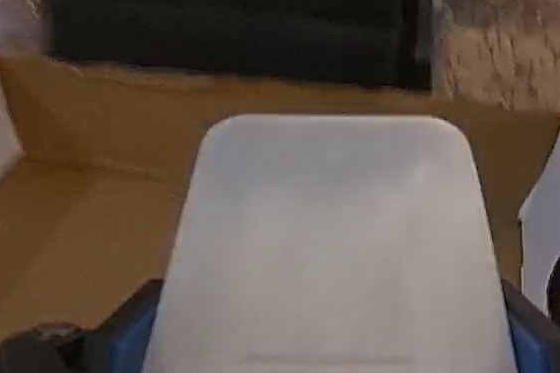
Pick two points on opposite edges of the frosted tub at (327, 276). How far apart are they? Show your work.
Real size ≈ 5.5 cm
Opposite edges: (154, 317), (506, 314)
Size in pixels = √((506 - 154)² + (317 - 314)²) = 352 px
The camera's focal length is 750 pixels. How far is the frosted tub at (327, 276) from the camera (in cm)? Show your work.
Distance = focal length · real size / size in pixels = 750 · 5.5 / 352 = 11.7 cm
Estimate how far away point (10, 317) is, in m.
0.321
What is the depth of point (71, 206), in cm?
39.8
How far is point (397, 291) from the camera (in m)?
0.116
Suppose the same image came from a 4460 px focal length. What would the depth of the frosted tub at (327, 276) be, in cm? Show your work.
Distance = focal length · real size / size in pixels = 4460 · 5.5 / 352 = 69.7 cm
